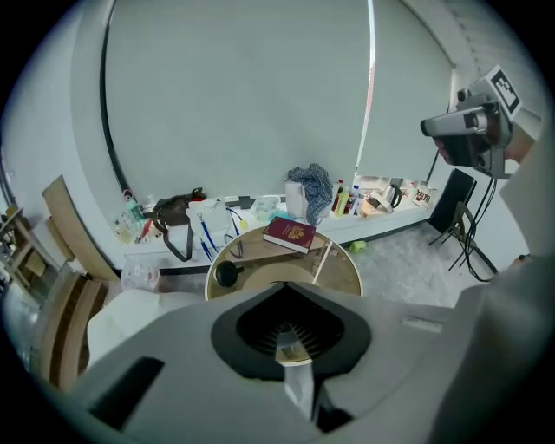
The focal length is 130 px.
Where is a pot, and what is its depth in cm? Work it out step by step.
Pixel: (228, 272)
Opposite edges: (221, 286), (233, 262)
Size in the image = sqrt((233 - 221)^2 + (286 - 262)^2) = 27 px
Real size: about 9.3 cm
Depth = focal length * real size / size in the image = 130 * 9.3 / 27 = 44.8 cm
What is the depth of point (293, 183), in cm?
77.1
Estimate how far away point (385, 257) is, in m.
1.087
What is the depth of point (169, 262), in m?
0.793
